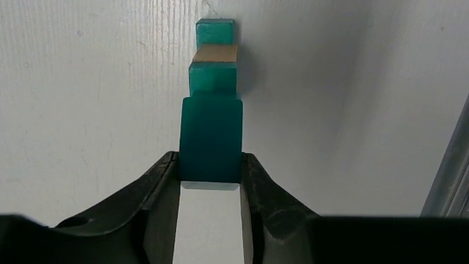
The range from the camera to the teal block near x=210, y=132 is 0.15 m.
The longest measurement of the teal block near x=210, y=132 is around 0.04 m.
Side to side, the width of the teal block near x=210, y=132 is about 0.03 m.
